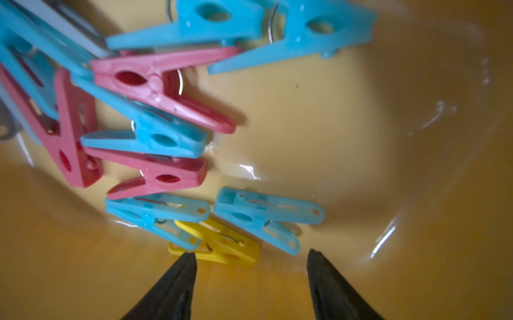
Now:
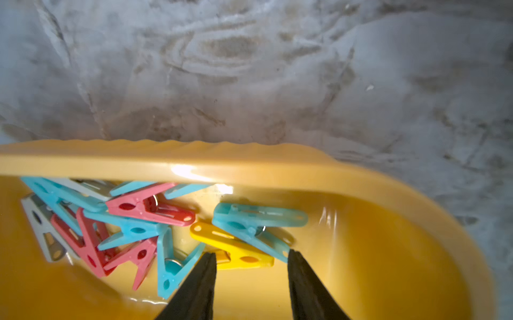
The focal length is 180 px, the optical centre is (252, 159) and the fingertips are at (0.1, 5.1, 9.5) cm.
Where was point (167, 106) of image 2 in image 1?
out of view
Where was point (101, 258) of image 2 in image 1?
[82, 161]
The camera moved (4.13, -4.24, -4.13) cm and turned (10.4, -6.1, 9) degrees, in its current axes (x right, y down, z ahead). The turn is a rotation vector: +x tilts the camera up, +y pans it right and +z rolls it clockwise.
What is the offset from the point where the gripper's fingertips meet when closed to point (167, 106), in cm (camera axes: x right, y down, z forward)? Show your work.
In image 1: out of view, so can't triangulate
Estimated depth ≈ 10.6 cm
Right of the camera ≈ -5.0 cm
Down from the camera ≈ -2.9 cm
From the fingertips = (right, down, depth) − fingertips = (-5.0, -2.9, 10.6) − (0.1, 5.1, 9.5) = (-5.1, -8.0, 1.1) cm
If I closed now, would that point be between the fingertips? no
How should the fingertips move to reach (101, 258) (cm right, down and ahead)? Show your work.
In image 1: (82, 161)
Lens distortion: small, but non-square pixels can throw off triangulation
Estimated depth ≈ 13.3 cm
Right of the camera ≈ -11.2 cm
Down from the camera ≈ 6.9 cm
From the fingertips = (right, down, depth) − fingertips = (-11.2, 6.9, 13.3) − (0.1, 5.1, 9.5) = (-11.3, 1.8, 3.8) cm
If I closed now, would that point be between the fingertips? no
